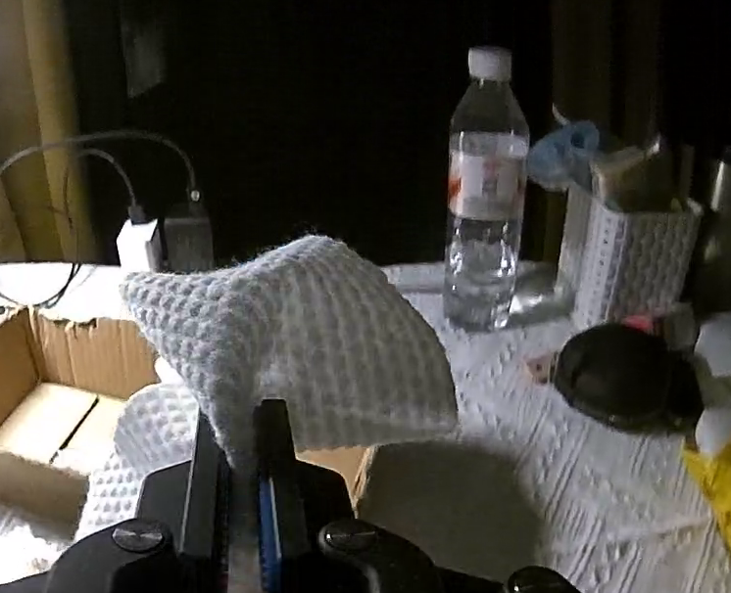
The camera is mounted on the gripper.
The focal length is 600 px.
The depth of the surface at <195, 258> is 48 centimeters.
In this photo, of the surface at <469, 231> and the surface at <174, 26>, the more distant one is the surface at <174, 26>.
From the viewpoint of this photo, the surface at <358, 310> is 15 centimeters away.
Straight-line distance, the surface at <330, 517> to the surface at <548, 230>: 102 centimeters.
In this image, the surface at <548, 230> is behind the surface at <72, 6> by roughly 48 centimeters.
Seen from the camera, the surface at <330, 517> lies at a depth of 9 centimeters.
